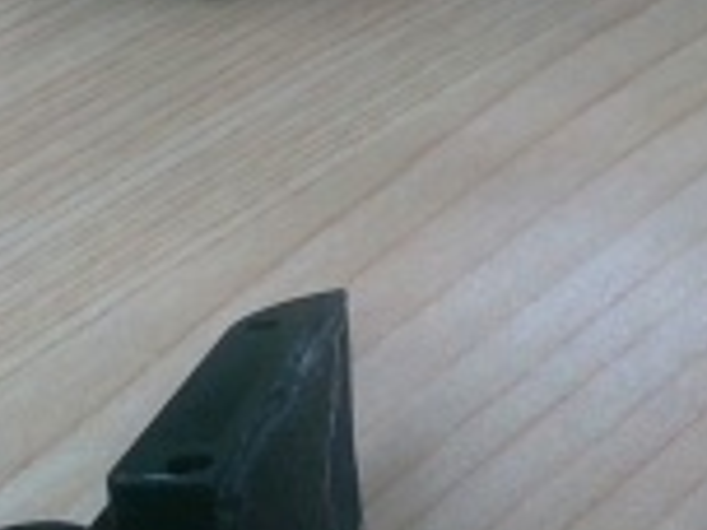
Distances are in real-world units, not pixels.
Measured point to point, the spot at pixel x=690, y=476 and the spot at pixel x=355, y=299 are forty-three millimetres apart.
Measured point to point, the spot at pixel x=332, y=132 and the spot at pixel x=300, y=490 are sixty-five millimetres apart.
Measured point to point, the spot at pixel x=672, y=211 and the spot at pixel x=379, y=90 are forty-two millimetres apart.
Seen from the camera, the spot at pixel x=676, y=202 lies at a depth of one hundred twenty-one millimetres.
